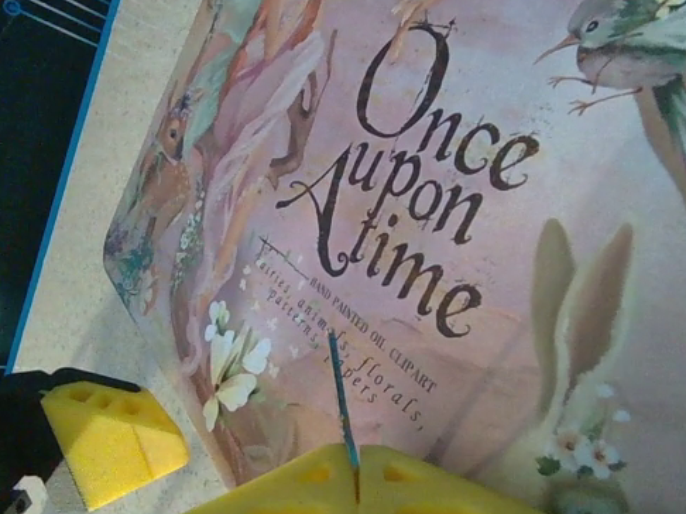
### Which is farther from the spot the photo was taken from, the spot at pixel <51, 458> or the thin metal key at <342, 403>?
The spot at pixel <51, 458>.

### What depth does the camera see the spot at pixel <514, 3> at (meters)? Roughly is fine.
0.11 meters.

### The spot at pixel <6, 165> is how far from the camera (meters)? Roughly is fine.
0.68 meters.

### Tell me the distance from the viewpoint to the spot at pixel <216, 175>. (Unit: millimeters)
180 millimeters.

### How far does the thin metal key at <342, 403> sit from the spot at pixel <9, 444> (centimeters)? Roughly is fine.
19 centimeters.

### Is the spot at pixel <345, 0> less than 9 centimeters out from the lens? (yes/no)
No.

